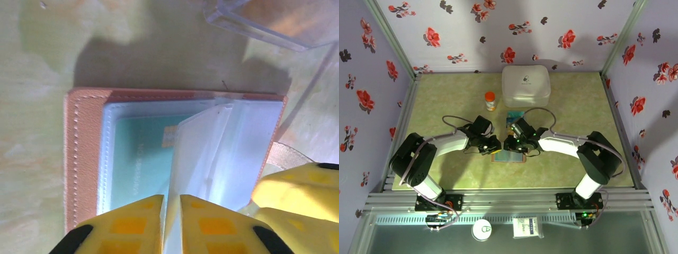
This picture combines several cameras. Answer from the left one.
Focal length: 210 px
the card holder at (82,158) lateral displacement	1.5 in left
